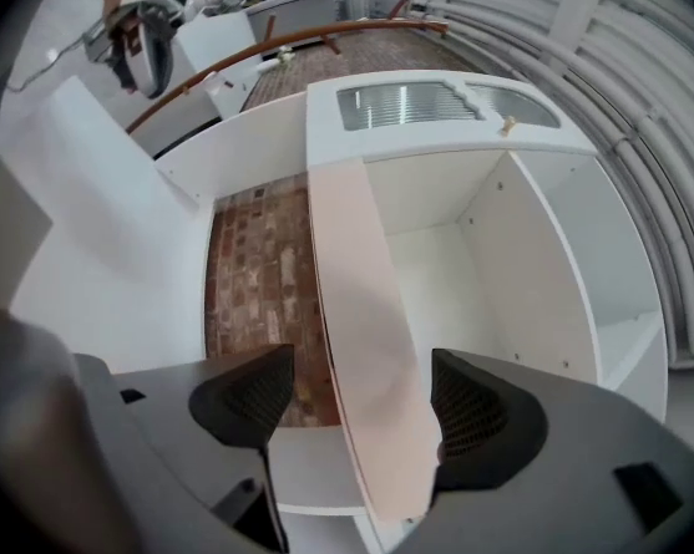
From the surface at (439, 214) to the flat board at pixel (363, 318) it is 344 mm.
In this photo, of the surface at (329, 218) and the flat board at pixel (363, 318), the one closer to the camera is the flat board at pixel (363, 318).
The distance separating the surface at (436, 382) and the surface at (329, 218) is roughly 181 mm.
